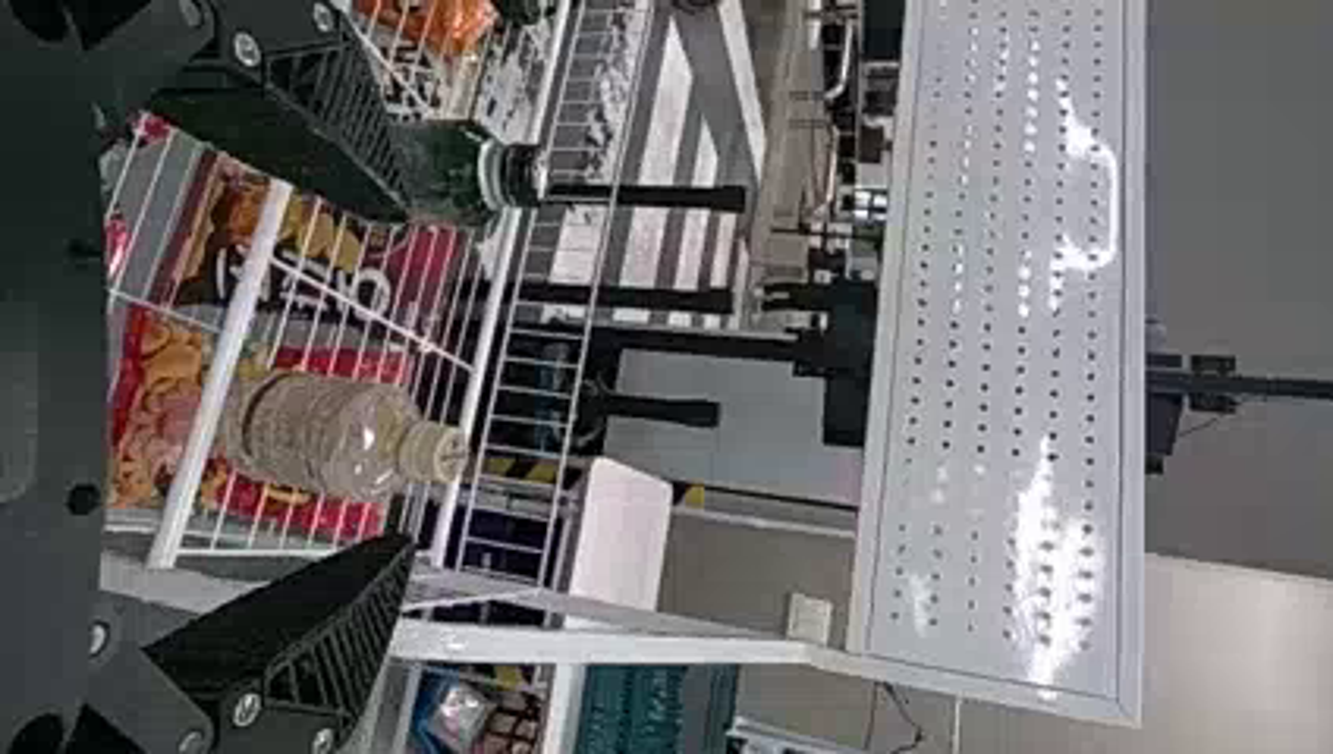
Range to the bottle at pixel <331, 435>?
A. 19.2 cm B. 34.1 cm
B. 34.1 cm
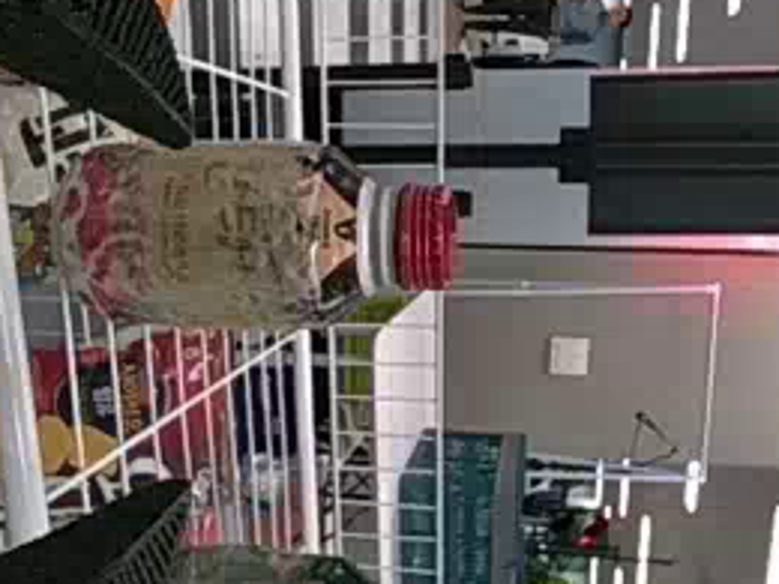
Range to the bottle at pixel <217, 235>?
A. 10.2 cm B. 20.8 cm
B. 20.8 cm
